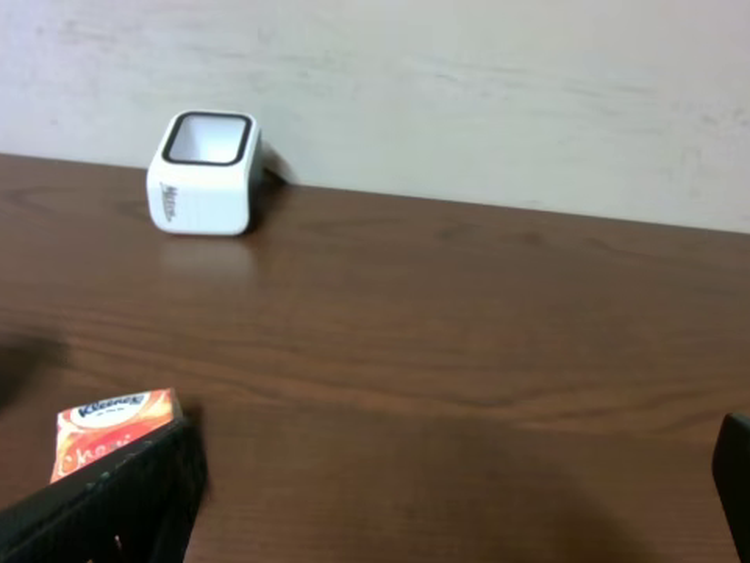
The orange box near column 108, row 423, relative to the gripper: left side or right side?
Left.

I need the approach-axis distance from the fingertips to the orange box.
124 mm.

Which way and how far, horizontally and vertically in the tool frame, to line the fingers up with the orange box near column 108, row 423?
172 mm left / 97 mm down.

